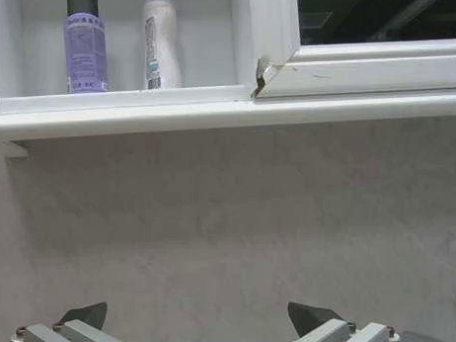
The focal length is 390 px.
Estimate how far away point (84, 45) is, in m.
0.417
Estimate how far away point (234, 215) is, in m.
0.506
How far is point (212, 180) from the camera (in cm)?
50.5
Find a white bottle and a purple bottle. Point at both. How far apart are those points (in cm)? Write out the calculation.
White bottle: pixel (162, 72), depth ≈ 44.7 cm
Purple bottle: pixel (85, 44), depth ≈ 41.7 cm
Gap across the image ≈ 8.4 cm
Depth gap = 44.7 − 41.7 = 3.0 cm
Distance = √(gap across the image² + depth gap²) = √(8.4² + 3.0²) = 8.9 cm
